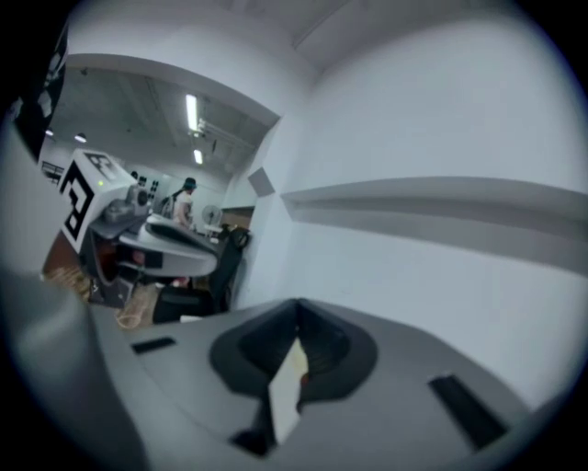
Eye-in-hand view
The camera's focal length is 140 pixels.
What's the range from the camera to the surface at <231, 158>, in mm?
It's about 4114 mm away.
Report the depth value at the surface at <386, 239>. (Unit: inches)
18.1 in.
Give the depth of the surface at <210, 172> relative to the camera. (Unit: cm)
Estimated at 521.9 cm.
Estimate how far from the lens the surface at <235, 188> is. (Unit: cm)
Somewhere near 317.8 cm.
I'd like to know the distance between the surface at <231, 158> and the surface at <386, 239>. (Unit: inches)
They're about 201.2 in apart.
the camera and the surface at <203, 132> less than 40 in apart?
No.
